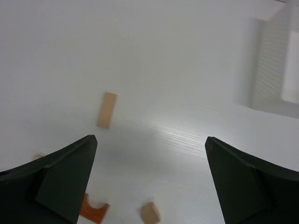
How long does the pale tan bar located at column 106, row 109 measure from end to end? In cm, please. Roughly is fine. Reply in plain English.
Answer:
About 8 centimeters.
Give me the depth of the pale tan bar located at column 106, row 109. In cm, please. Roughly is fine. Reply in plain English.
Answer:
That's 40 centimeters.
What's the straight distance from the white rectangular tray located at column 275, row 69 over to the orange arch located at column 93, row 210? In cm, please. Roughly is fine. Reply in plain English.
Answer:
Somewhere around 46 centimeters.
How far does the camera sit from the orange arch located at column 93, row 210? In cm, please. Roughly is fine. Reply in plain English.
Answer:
Estimated at 36 centimeters.
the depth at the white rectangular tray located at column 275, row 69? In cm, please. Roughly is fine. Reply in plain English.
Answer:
The white rectangular tray located at column 275, row 69 sits about 37 centimeters away.
